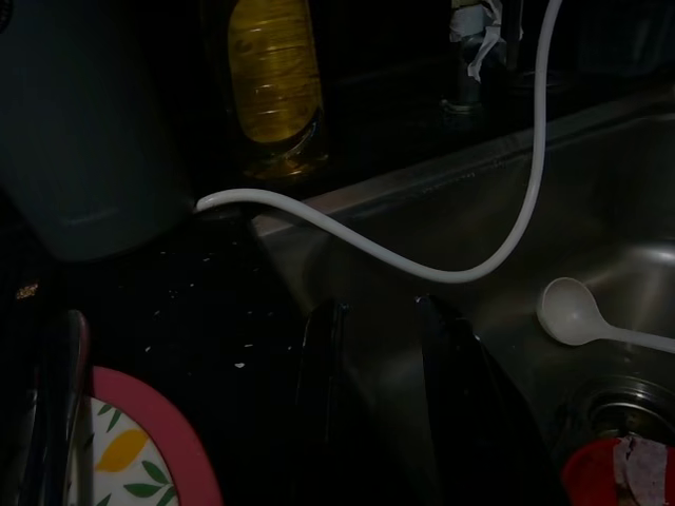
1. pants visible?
no
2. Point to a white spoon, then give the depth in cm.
(576, 313), 42.9 cm
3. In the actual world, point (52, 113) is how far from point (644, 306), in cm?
54.8
